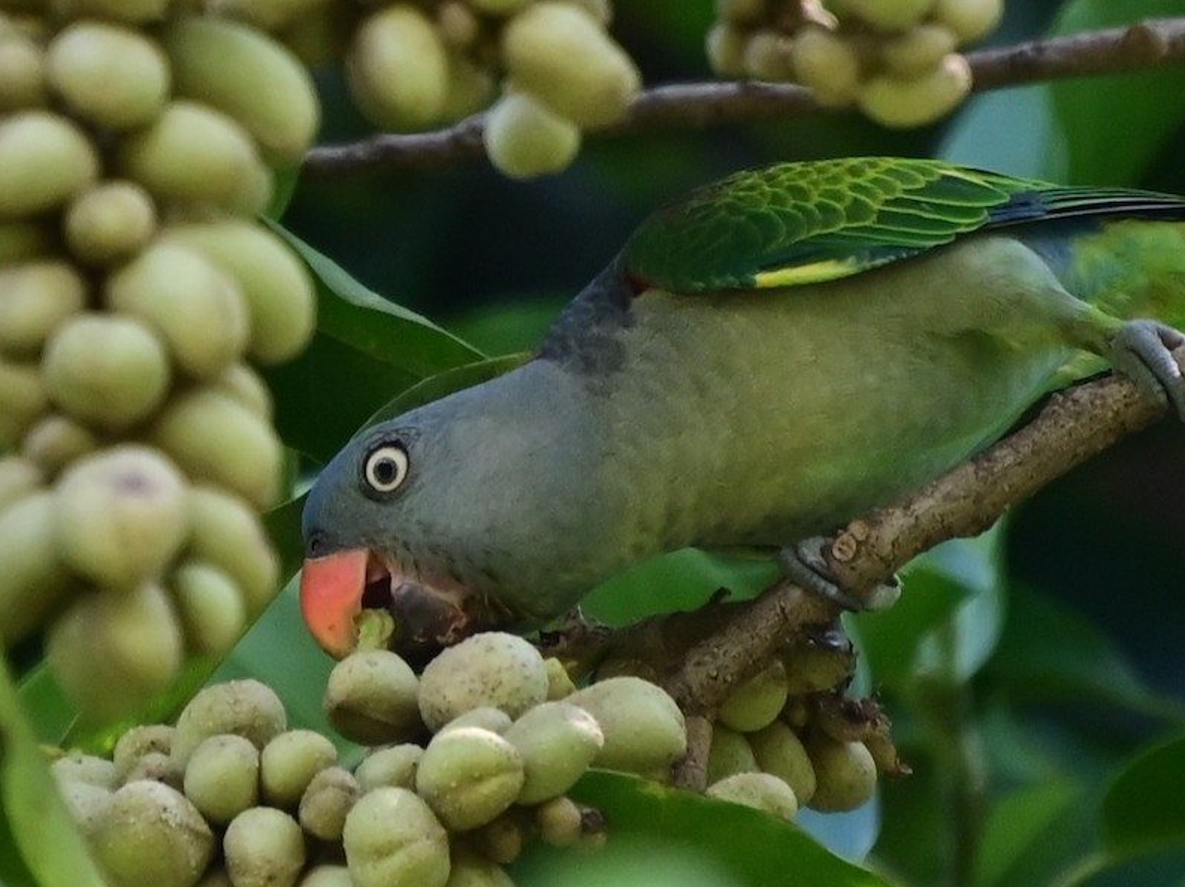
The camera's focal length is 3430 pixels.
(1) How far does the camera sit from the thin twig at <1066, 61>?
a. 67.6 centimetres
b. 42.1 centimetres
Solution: a
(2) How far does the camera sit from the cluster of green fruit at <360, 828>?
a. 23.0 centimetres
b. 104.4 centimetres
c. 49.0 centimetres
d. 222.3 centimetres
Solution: c
